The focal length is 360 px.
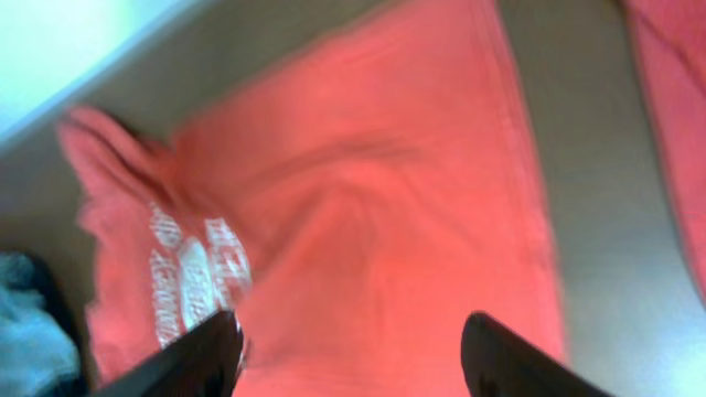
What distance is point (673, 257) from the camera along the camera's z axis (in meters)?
0.28

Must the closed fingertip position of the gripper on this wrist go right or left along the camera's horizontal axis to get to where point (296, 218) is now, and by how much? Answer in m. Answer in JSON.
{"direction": "left", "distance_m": 0.061}

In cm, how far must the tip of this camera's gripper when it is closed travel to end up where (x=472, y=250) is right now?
26.8

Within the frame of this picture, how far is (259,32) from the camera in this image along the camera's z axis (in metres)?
0.41

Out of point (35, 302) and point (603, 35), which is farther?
point (35, 302)

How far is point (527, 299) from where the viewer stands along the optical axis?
1.051 feet

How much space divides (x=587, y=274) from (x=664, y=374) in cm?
9.3

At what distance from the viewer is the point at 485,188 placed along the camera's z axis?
328 mm

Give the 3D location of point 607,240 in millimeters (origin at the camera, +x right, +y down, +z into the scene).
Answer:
(213, 36, 293)

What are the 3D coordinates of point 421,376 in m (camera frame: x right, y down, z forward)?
(0.074, 0.183, 0.364)

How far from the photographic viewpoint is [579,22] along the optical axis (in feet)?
0.95

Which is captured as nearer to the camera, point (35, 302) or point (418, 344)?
point (418, 344)

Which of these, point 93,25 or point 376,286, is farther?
point 93,25

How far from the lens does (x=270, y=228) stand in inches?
16.73

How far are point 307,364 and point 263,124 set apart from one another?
0.939 ft

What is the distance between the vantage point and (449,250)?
13.57 inches

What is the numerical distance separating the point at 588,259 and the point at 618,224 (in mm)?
37

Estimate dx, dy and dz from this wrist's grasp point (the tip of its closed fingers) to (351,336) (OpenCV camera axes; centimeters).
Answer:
(0.2, 11.8, 29.8)

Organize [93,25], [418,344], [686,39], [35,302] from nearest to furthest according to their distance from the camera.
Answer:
[686,39]
[418,344]
[93,25]
[35,302]

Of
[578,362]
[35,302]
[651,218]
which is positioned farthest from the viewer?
[35,302]

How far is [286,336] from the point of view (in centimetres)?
42.7

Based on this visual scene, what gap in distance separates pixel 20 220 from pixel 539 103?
84.1 centimetres

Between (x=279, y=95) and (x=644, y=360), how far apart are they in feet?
1.39

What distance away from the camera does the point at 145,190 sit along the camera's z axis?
1.661 ft

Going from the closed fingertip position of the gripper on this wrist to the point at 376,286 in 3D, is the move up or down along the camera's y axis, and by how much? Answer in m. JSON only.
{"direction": "down", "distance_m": 0.059}

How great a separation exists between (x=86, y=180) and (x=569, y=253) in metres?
0.66

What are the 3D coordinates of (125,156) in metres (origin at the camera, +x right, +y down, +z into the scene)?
(-0.328, -0.060, 0.519)
